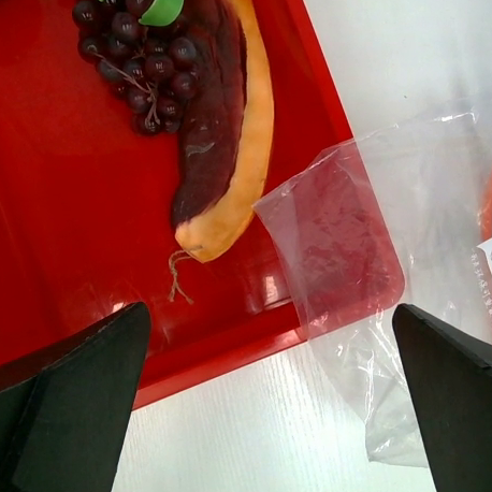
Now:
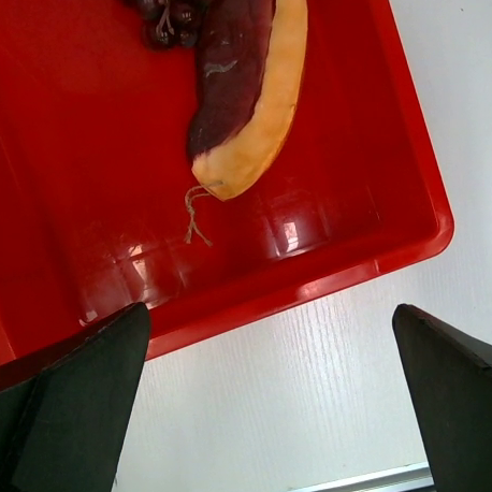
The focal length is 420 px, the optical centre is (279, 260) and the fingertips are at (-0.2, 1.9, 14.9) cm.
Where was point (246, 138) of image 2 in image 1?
[223, 208]
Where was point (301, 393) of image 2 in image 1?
[278, 440]
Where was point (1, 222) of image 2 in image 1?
[2, 286]
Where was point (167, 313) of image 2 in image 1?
[151, 366]
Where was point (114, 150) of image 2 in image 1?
[105, 220]
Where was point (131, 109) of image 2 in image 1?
[121, 184]
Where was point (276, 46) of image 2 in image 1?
[247, 130]
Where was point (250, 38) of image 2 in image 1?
[225, 124]
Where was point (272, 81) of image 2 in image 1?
[244, 159]
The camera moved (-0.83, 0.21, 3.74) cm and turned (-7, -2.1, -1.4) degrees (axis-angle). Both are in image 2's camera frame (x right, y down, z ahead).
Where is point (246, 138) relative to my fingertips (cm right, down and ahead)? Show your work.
In image 1: (223, 208)
Lens distortion: small
Without the rotation = (223, 208) rotated by (7, 2.1, 1.4) degrees = (239, 154)
Disparity in y = 154 - 138 = 16 px
Pixels from centre = 154 - 260 = -106 px
Depth = (focal length * move down - pixels from centre * move ahead) / disparity = (420 * 0.21 - (-106) * 3.74) / 16 = (88.2 - (-396.44)) / 16 = 484.64 / 16 = 30.3 cm
Right of the camera = (x - centre x) * depth / focal length = (246 - 279) * 30.3 / 420 = -2.4 cm
Down from the camera = (y - centre y) * depth / focal length = (138 - 260) * 30.3 / 420 = -8.8 cm
From the fingertips = (right, down, depth) - fingertips = (-2.4, -8.8, 30.3) - (-0.2, 1.9, 14.9) = (-2.2, -10.7, 15.4) cm
If I closed now, would that point be between the fingertips? no
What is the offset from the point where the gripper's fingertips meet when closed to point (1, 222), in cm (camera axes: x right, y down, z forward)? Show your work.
In image 1: (2, 286)
Lens distortion: small
Without the rotation = (2, 286) rotated by (7, 2.1, 1.4) degrees = (23, 228)
Disparity in x = 23 - 1 = 22 px
Pixels from centre = 23 - 279 = -256 px
Depth = (focal length * move right - pixels from centre * move ahead) / disparity = (420 * (-0.83) - (-256) * 3.74) / 22 = (-348.6 - (-957.44)) / 22 = 608.84 / 22 = 27.7 cm
Right of the camera ~ -18.6 cm
Down from the camera ~ -2.5 cm
From the fingertips = (right, down, depth) - fingertips = (-18.6, -2.5, 27.7) - (-0.2, 1.9, 14.9) = (-18.4, -4.4, 12.8) cm
If I closed now, would that point be between the fingertips? no
